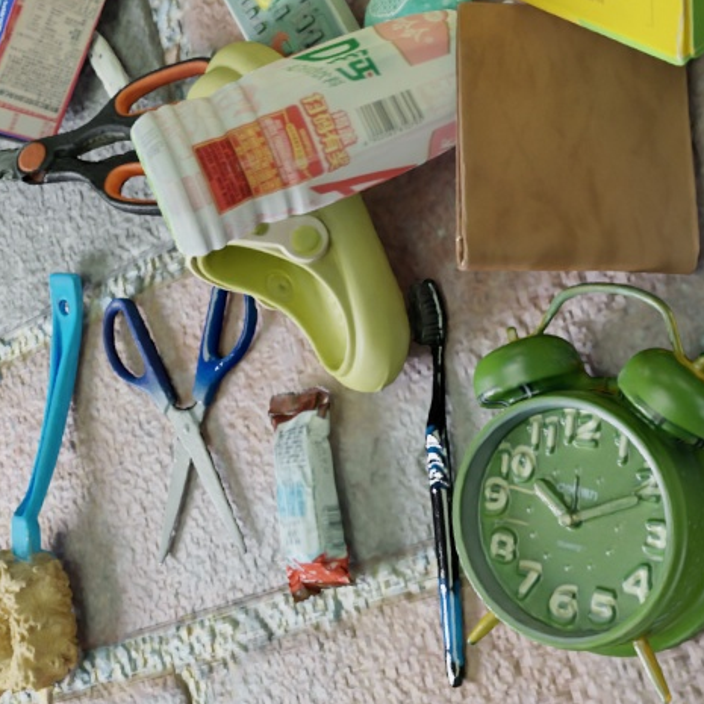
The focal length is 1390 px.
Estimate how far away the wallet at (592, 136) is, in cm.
58.3
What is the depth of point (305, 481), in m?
0.678
